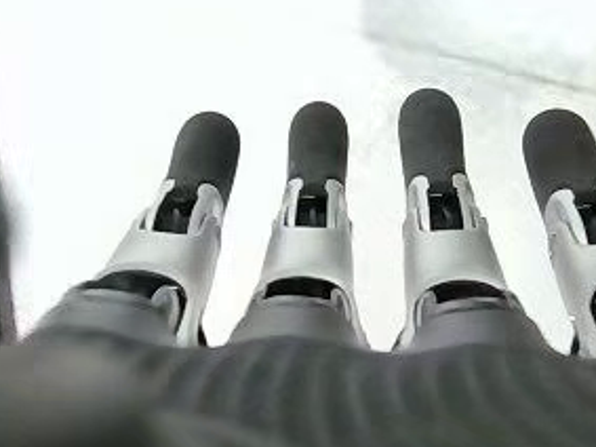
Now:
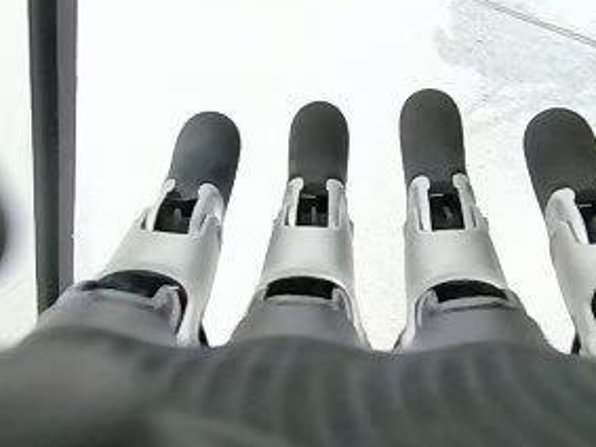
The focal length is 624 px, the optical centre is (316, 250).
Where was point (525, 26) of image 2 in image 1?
[439, 63]
